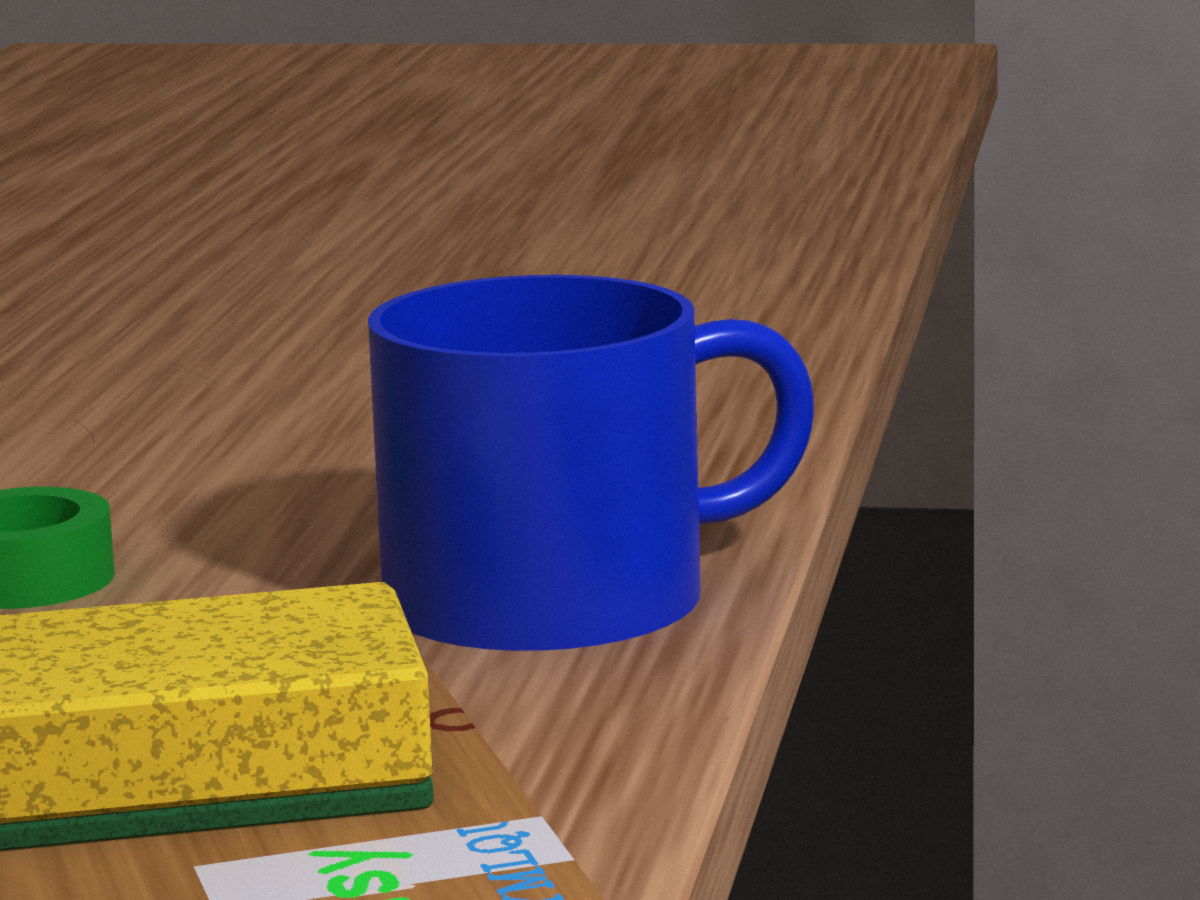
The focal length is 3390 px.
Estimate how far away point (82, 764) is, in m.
0.735
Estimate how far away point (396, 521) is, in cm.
86.5
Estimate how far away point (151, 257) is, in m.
1.284
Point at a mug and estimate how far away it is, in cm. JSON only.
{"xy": [556, 455], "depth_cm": 84.0}
